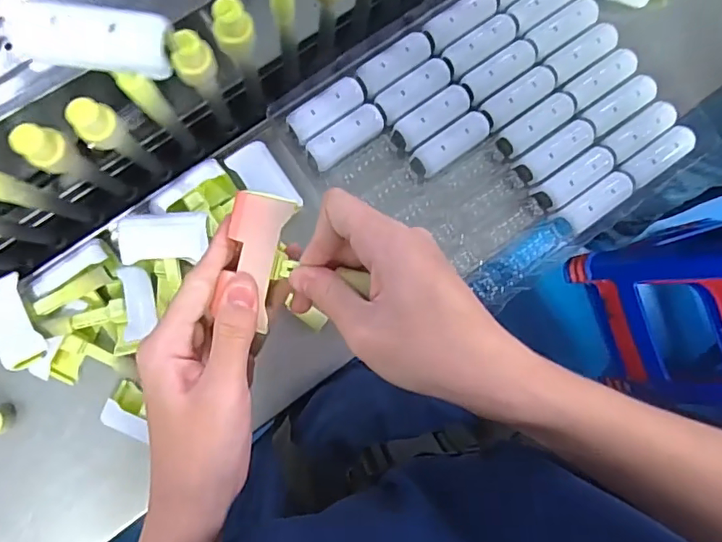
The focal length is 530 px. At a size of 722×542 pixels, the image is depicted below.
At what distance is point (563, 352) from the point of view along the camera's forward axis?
1.403 meters

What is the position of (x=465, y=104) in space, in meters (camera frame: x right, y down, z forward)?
(0.101, -0.161, 0.509)

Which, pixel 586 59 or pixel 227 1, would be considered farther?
pixel 586 59

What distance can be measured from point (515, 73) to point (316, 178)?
0.220 m

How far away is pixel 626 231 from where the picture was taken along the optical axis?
1.355 m

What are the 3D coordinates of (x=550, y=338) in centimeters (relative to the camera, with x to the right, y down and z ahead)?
(50.2, 17.6, 141.0)

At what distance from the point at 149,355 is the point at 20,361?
0.255 metres

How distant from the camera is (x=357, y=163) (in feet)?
1.630

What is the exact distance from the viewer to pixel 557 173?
1.673 feet

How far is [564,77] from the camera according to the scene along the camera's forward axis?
513mm

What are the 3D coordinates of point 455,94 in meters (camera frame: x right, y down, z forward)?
(0.091, -0.170, 0.508)

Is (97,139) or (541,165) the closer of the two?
(97,139)

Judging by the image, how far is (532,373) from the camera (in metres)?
0.252

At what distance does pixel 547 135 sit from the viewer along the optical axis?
1.685ft

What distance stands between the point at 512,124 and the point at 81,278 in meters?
0.426

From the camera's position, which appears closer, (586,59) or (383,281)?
(383,281)

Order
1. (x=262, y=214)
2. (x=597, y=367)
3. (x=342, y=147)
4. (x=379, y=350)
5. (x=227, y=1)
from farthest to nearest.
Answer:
1. (x=597, y=367)
2. (x=342, y=147)
3. (x=227, y=1)
4. (x=262, y=214)
5. (x=379, y=350)

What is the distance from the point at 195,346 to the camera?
0.292 metres

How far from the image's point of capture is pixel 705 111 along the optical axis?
855mm

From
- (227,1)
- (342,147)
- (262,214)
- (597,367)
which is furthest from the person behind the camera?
(597,367)

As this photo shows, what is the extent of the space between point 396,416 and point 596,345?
118.0cm

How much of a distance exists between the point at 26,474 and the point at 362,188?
40.7cm

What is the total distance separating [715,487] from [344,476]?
19.6cm
